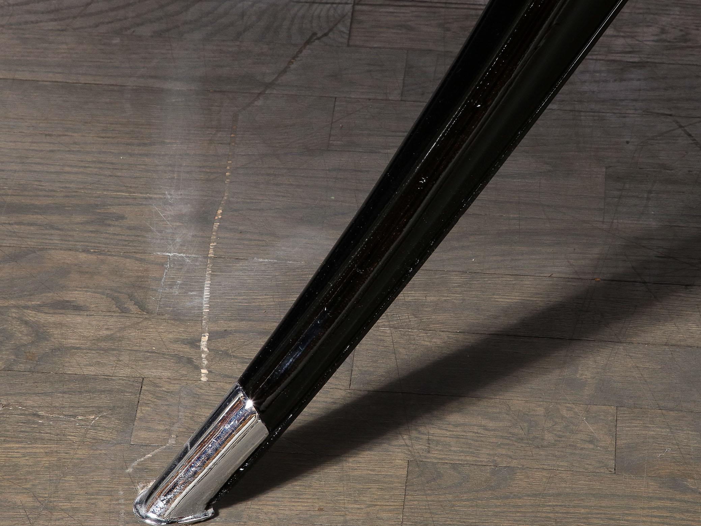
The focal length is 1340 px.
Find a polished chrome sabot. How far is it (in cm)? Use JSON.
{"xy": [203, 465], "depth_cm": 103.3}
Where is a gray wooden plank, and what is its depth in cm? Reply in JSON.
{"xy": [535, 369], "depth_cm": 112.6}
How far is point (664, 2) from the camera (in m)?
1.311
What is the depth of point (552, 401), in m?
1.113
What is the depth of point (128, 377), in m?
1.122
